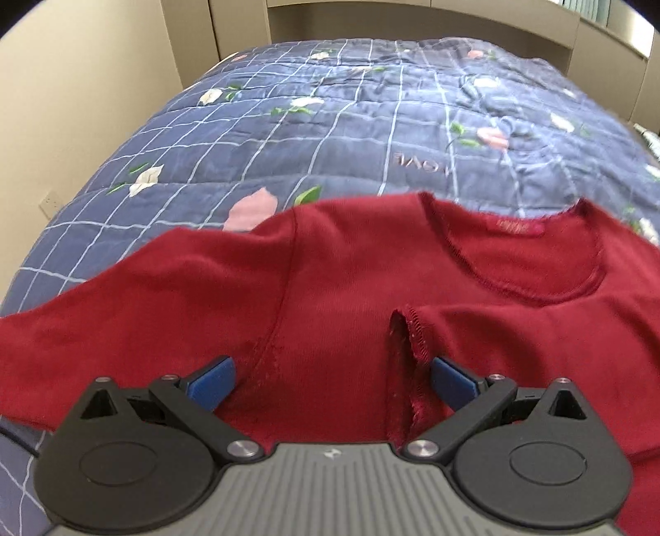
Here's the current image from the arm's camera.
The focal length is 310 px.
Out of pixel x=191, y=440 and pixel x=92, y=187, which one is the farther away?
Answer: pixel x=92, y=187
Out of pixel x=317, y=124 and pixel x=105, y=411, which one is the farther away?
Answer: pixel x=317, y=124
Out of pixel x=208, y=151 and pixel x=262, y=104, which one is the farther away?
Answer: pixel x=262, y=104
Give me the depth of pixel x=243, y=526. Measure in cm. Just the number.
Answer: 3.8
